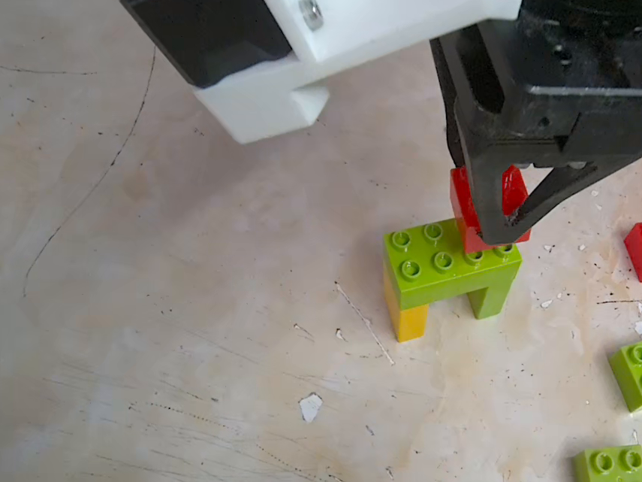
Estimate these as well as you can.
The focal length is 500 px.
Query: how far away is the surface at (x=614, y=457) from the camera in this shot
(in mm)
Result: It's roughly 214 millimeters from the lens.
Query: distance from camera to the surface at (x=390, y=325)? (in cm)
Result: I'd estimate 28.6 centimeters.
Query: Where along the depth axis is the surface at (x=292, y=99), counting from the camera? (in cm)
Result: 15.3 centimeters or so.
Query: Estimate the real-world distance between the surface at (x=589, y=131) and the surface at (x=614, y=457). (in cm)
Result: 17.2 centimeters
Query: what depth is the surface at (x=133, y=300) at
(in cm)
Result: About 31.1 centimeters from the camera.
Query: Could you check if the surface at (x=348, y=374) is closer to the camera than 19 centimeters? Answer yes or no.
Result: no
